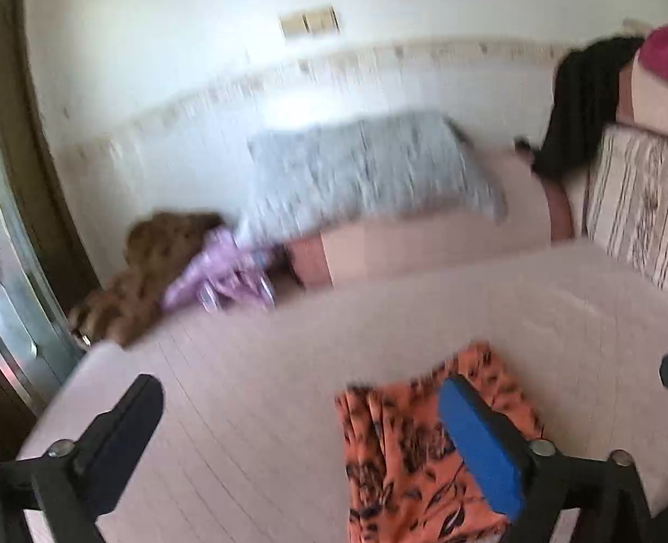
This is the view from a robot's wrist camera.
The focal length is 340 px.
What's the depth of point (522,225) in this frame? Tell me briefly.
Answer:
It's 77.2 centimeters away.
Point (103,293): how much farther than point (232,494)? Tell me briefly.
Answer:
Depth difference is 44.8 centimeters.
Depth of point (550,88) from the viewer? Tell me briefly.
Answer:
The depth is 87.5 centimeters.
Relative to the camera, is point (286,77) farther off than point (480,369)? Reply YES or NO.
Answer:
YES
